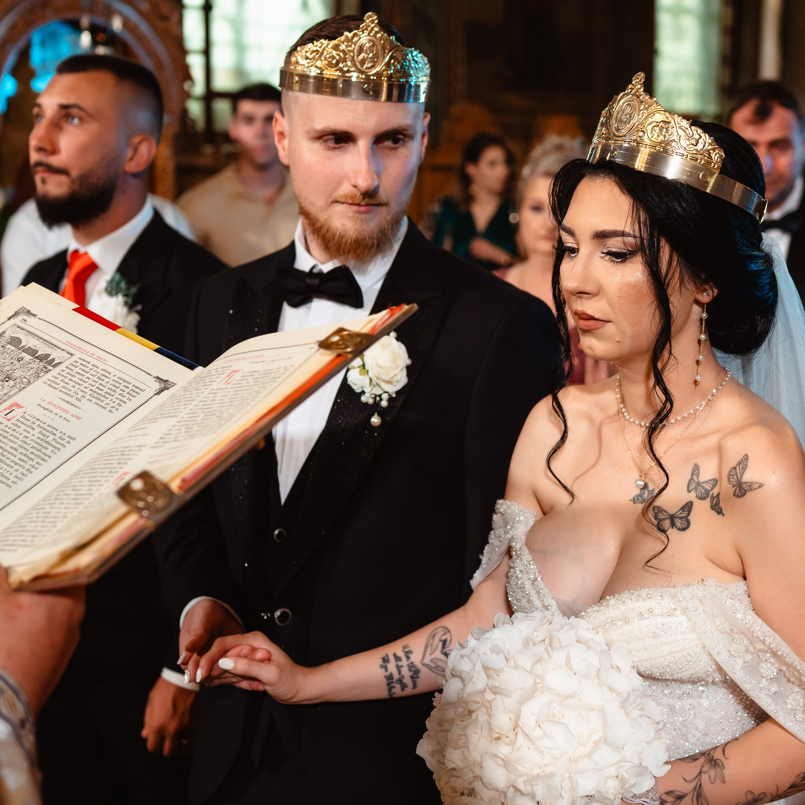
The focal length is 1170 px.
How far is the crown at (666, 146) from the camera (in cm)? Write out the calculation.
Edge pixels: (591, 140), (766, 201)
True size ≈ 18.8 cm
Apparent size = sqrt((766 - 591)^2 + (201 - 140)^2) = 185 px
Depth = focal length * true size / apparent size = 1170 * 18.8 / 185 = 118.9 cm
